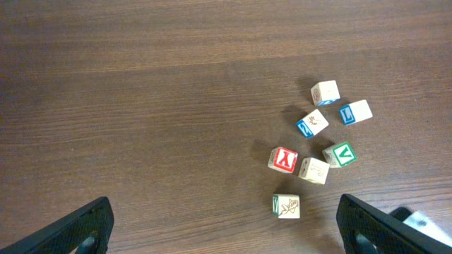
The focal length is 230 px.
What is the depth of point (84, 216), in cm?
7.6
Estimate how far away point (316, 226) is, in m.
0.34
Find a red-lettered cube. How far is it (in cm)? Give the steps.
Location: (283, 156)
Edge pixels: (271, 156), (295, 164)
Size in pixels = sqrt((295 - 271)**2 + (164 - 156)**2) = 25 px
True size ~ 3.6 cm
Distance from the camera = focal length * true size / size in pixels = 230 * 3.6 / 25 = 33.1 cm
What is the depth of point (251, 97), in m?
0.38
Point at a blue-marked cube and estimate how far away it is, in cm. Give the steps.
Location: (313, 123)
Edge pixels: (301, 132), (322, 116)
Size in pixels = sqrt((322 - 301)**2 + (132 - 116)**2) = 26 px
True size ~ 4.0 cm
Distance from the camera = focal length * true size / size in pixels = 230 * 4.0 / 26 = 35.4 cm
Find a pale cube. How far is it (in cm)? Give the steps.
Location: (286, 201)
Edge pixels: (272, 206), (299, 206)
Size in pixels = 299 - 272 = 27 px
True size ~ 3.7 cm
Distance from the camera = focal length * true size / size in pixels = 230 * 3.7 / 27 = 31.5 cm
